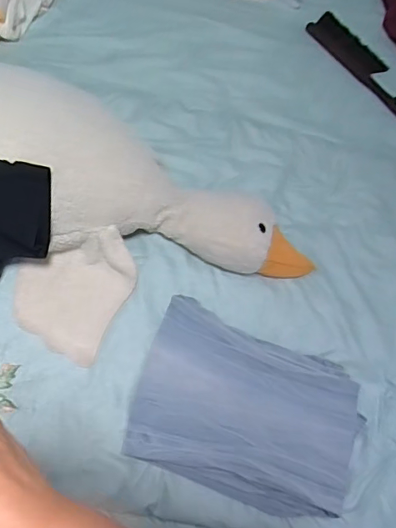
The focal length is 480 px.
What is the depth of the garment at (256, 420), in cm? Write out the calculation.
Edges: (141, 371), (351, 457)
Real size: about 37.0 cm
Size in pixels = sqrt((351 - 141)^2 + (457 - 371)^2) = 227 px
Depth = focal length * real size / size in pixels = 480 * 37.0 / 227 = 78.2 cm
